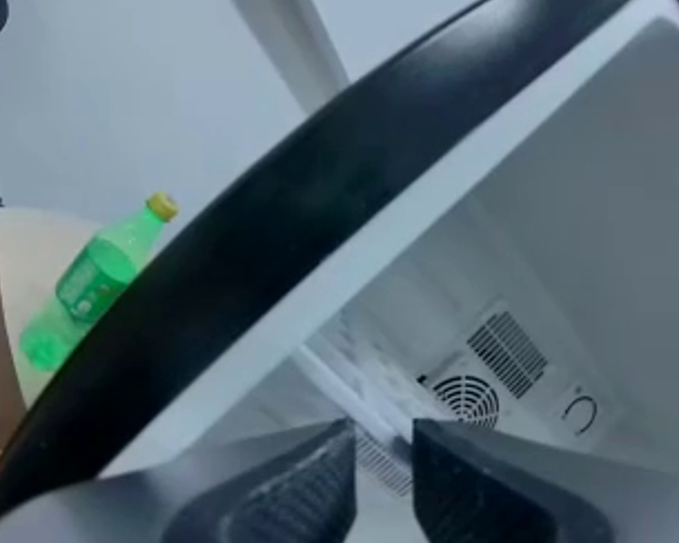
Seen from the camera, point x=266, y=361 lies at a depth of 7.5 cm.
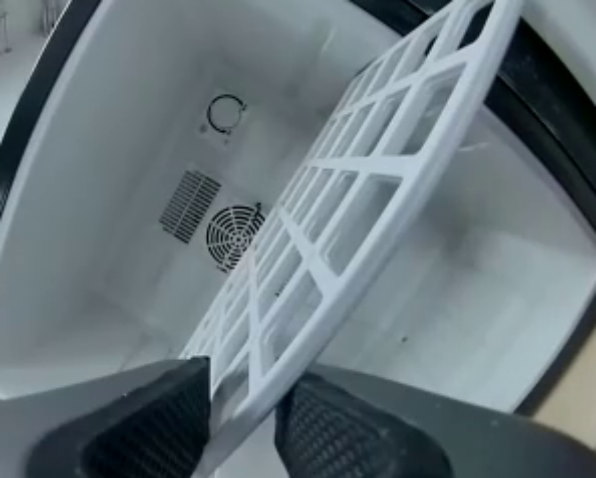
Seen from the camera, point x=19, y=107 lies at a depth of 12.2 cm.
